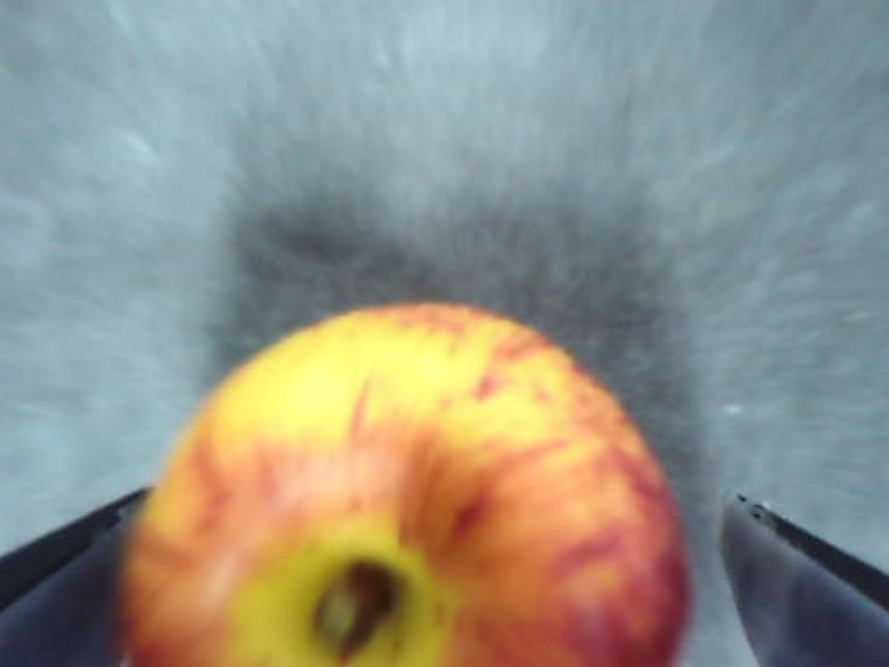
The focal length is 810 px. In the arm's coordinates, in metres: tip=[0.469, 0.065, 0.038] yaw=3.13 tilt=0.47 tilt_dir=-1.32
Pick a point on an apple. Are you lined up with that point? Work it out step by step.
Apple: at (404, 547)
Where the gripper would land: (459, 511)
Offset right in the picture ≈ 0.000 m
Offset up in the picture ≈ 0.001 m
Picture right, in the arm's axes = (cos(yaw), sin(yaw)) = (cos(3.13), sin(3.13)) = (-1.000, 0.012)
Picture up, in the arm's axes = (-sin(yaw), cos(yaw)) = (-0.012, -1.000)
Move = offset right · picture right + offset up · picture up = 0.000 · (-1.000, 0.012) + 0.001 · (-0.012, -1.000) = (0.000, -0.001) m
Goal = tip + move = (0.469, 0.065) + (0.000, -0.001) = (0.469, 0.064) m
Distance to move = √(0.000² + (-0.001)²) = 0.001 m
Lined up (within 0.02 m)? 0.001 < 0.02, so yes
